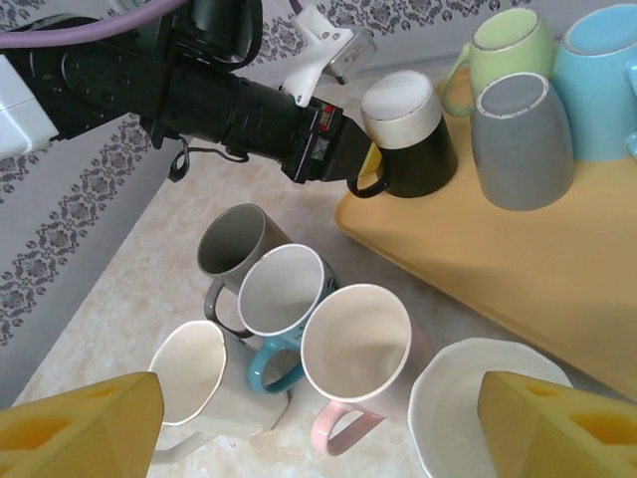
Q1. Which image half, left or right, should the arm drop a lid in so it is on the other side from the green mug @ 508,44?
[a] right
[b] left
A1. [b]

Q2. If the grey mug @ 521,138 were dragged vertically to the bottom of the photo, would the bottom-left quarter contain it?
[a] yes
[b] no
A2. [b]

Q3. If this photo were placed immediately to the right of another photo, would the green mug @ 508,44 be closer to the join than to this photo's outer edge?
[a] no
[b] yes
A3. [a]

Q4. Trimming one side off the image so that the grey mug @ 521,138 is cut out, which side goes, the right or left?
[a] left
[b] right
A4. [b]

